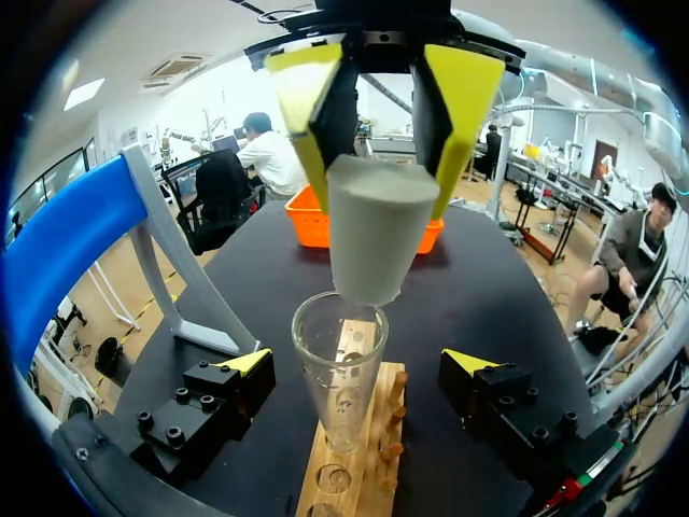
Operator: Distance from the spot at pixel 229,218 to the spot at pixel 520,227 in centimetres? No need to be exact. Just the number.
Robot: 265
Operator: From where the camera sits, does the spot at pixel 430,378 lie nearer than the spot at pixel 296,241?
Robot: yes
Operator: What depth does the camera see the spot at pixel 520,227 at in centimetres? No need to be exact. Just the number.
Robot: 200
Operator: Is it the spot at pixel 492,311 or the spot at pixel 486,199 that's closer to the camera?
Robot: spot at pixel 492,311
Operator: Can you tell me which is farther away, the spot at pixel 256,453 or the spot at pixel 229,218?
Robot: spot at pixel 229,218
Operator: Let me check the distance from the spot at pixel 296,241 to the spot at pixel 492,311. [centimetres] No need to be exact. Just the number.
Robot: 40
